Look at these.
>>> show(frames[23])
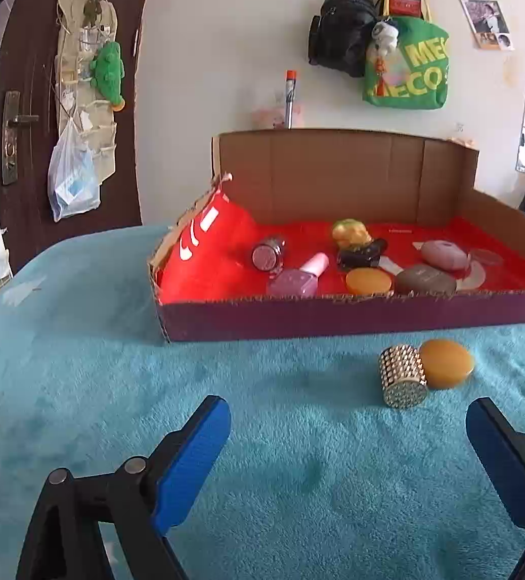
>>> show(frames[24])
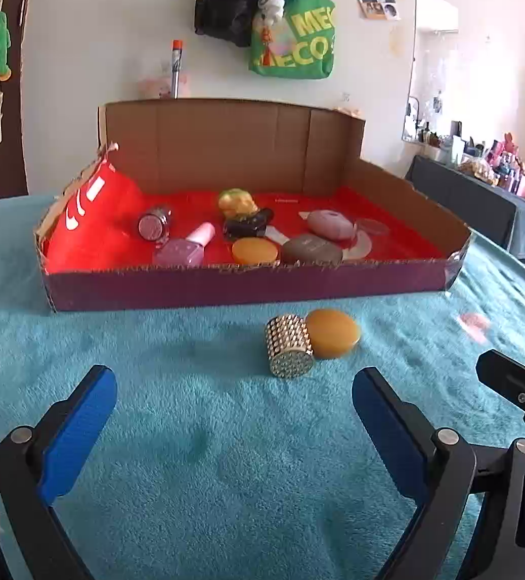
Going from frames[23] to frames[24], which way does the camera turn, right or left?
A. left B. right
B
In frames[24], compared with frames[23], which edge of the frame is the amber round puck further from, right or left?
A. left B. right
B
